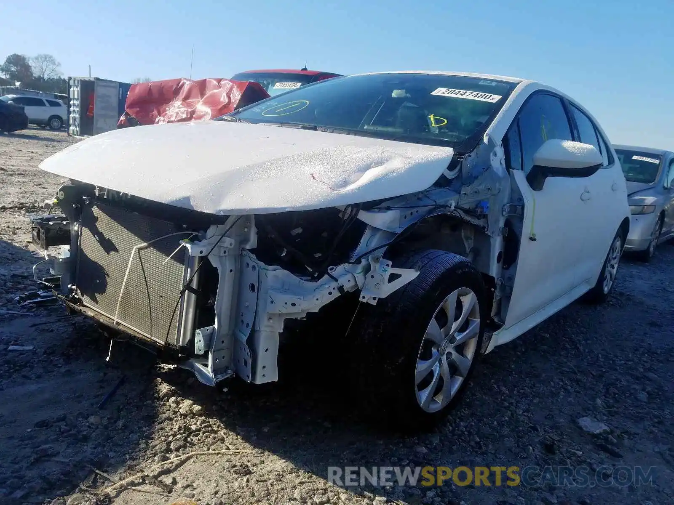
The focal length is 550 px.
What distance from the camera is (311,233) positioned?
97.4 inches

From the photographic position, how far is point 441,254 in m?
2.53

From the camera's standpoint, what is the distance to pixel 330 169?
87.5 inches

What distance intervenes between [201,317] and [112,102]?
1259 centimetres

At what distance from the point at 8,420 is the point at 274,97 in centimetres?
259

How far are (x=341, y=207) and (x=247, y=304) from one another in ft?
1.83

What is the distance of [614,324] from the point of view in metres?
4.70

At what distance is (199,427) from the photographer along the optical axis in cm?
244

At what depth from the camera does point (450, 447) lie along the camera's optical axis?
252 centimetres

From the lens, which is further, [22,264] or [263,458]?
[22,264]

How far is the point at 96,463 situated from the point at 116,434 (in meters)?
0.20

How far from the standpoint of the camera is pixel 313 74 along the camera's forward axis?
8.77 m

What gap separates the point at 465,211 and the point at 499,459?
1161 millimetres

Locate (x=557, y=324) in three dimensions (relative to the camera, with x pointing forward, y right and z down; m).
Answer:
(4.51, 1.79, 0.59)

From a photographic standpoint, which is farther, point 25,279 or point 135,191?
point 25,279

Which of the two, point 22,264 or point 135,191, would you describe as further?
point 22,264

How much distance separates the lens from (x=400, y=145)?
279 cm

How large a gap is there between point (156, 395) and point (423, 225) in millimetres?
1539

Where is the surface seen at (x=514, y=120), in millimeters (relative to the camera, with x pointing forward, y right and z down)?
(3121, 1004, -742)

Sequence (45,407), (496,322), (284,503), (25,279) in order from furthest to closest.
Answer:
(25,279), (496,322), (45,407), (284,503)

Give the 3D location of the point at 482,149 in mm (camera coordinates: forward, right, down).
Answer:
(2816, 743, -524)

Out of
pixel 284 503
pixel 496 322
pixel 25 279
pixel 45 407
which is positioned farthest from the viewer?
pixel 25 279

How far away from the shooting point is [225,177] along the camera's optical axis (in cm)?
208
